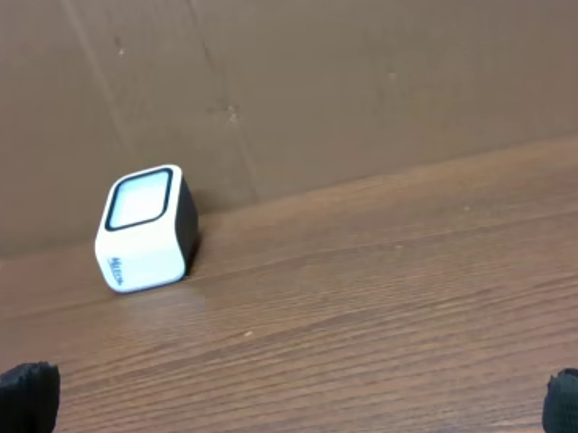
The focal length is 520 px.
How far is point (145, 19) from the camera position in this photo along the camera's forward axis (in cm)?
58.5

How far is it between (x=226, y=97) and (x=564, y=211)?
1.265ft

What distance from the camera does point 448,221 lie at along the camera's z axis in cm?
49.6

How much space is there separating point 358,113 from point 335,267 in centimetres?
21.0

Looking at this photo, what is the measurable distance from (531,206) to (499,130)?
14.7cm

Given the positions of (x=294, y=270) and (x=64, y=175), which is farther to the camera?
(x=64, y=175)

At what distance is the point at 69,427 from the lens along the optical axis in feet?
1.295

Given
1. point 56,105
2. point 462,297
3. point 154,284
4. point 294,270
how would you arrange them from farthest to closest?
point 56,105 > point 154,284 > point 294,270 > point 462,297

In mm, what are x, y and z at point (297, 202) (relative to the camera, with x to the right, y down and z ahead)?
(11, -18, 635)

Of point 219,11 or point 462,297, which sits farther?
point 219,11

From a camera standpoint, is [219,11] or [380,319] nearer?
[380,319]

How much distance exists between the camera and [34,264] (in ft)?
2.332

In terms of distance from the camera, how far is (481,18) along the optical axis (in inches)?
21.15

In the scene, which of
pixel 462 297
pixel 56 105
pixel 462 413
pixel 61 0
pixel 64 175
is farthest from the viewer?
pixel 64 175

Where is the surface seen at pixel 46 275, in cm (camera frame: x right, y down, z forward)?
(-30.8, 7.5, 66.5)

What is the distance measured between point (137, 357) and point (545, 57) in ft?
1.687

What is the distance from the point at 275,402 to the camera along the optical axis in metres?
0.357

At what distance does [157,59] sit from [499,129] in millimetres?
407

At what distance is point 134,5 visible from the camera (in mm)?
579

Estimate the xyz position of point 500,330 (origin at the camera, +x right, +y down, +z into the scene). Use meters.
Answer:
(0.146, 0.079, 0.351)

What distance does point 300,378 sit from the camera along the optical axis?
370 millimetres

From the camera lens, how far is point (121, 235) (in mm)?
534

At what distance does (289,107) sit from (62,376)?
369 millimetres
